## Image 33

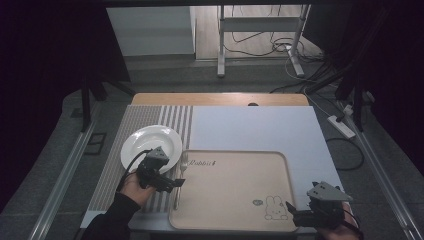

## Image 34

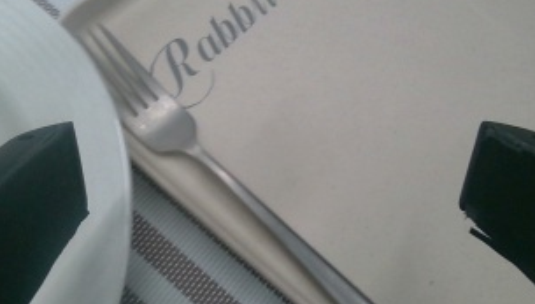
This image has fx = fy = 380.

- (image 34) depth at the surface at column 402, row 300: 15.4 cm.
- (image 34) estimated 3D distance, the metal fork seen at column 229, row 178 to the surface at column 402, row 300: 8.7 cm.
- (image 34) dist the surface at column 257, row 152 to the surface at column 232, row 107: 2.4 cm.
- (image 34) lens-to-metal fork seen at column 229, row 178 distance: 15.9 cm.
